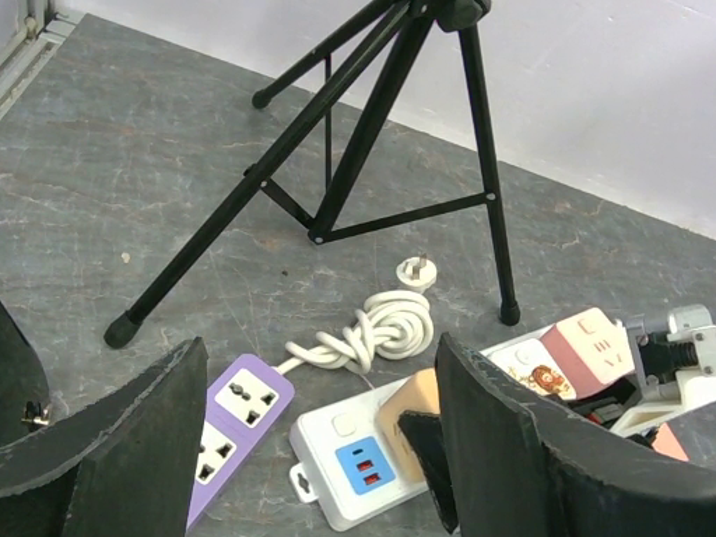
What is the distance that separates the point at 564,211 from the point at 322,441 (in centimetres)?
49.0

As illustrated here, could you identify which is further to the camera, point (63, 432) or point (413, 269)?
point (413, 269)

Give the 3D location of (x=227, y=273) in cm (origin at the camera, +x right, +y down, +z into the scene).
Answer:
(-11.1, 0.4, 50.8)

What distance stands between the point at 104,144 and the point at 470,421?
527 millimetres

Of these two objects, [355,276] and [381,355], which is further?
[355,276]

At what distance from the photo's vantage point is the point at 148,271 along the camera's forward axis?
48.1cm

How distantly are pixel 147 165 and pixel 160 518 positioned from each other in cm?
50.0

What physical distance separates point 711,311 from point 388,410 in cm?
51.5

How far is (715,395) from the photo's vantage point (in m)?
0.274

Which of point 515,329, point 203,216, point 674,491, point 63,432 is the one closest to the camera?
point 674,491

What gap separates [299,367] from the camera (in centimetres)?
47.6

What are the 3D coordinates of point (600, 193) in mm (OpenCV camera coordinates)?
(329, -101, 838)

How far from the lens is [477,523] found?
0.110m

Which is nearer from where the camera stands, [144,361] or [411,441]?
[411,441]

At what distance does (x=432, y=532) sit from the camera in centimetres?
43.0

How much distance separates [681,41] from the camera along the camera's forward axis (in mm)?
696

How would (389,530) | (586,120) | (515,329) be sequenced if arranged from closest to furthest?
1. (389,530)
2. (515,329)
3. (586,120)

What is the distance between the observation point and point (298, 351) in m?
0.452

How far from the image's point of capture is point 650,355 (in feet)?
0.908

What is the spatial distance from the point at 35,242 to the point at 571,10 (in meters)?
0.592

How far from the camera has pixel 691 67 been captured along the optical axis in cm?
71.8

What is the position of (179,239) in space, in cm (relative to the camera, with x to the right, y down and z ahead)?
(-15.3, -2.4, 51.4)

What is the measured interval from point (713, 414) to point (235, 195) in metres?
0.533
